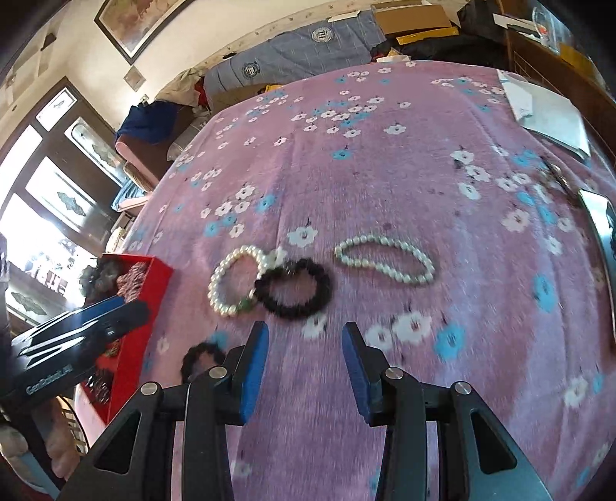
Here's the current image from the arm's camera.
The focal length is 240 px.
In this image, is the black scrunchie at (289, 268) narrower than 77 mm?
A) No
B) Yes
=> B
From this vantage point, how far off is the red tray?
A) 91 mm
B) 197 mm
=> B
